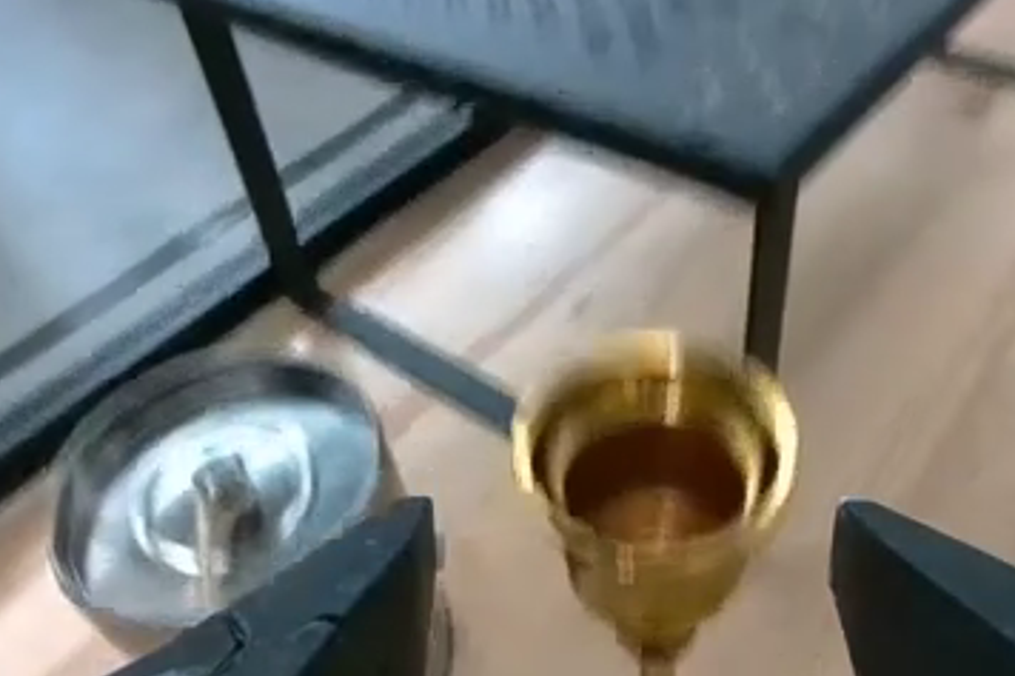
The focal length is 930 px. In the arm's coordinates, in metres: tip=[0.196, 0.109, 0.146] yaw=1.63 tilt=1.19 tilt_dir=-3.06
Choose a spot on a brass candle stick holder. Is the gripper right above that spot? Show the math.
Brass candle stick holder: pixel (654, 483)
Spot straight below the gripper: (639, 559)
Gap right in the image ~ 0.002 m
Gap up in the image ~ 0.004 m
Image right, in the arm's axes = (cos(yaw), sin(yaw)) = (cos(1.63), sin(1.63)) = (-0.059, 0.998)
Image up, in the arm's axes = (-sin(yaw), cos(yaw)) = (-0.998, -0.059)
Move = gap right * image right + gap up * image up = 0.002 * (-0.059, 0.998) + 0.004 * (-0.998, -0.059) = (-0.004, 0.002) m
Goal = tip + move = (0.196, 0.109) + (-0.004, 0.002) = (0.192, 0.111) m
Length of the move = sqrt((-0.004)**2 + 0.002**2) = 0.004 m
Lined up (within 0.02 m)? 0.004 < 0.02, so yes
